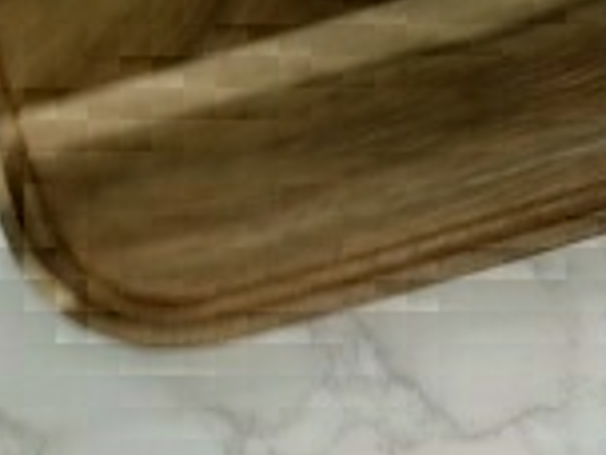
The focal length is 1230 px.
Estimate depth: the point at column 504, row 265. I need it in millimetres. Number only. 390
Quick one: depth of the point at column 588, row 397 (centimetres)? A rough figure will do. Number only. 39
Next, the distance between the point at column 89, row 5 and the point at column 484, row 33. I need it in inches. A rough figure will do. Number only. 5
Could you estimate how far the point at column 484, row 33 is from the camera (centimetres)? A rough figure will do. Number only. 38
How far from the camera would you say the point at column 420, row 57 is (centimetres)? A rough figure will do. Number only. 38
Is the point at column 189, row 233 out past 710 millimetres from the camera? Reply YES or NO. NO.
